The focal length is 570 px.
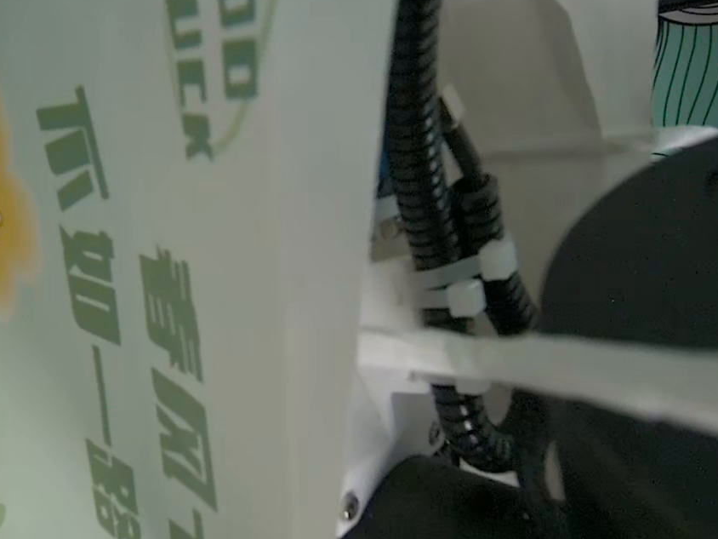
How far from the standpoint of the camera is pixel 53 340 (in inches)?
4.42

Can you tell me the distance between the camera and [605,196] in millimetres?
77

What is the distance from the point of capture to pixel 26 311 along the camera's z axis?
0.117 metres

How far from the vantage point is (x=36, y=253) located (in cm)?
10.9

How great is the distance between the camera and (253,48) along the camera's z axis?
65mm

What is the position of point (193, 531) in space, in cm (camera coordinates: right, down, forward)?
(-2.9, 4.2, 9.2)

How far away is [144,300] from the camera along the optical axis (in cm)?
8.9

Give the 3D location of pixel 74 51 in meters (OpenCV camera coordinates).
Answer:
(-0.046, -0.032, 0.087)

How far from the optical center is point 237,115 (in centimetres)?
6.9

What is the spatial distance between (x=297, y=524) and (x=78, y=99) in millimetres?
71

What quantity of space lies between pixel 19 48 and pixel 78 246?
0.035m

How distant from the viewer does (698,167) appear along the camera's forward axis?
0.250 feet

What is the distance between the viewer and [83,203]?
9.4cm

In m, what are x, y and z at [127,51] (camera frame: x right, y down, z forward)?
(-0.033, -0.029, 0.079)
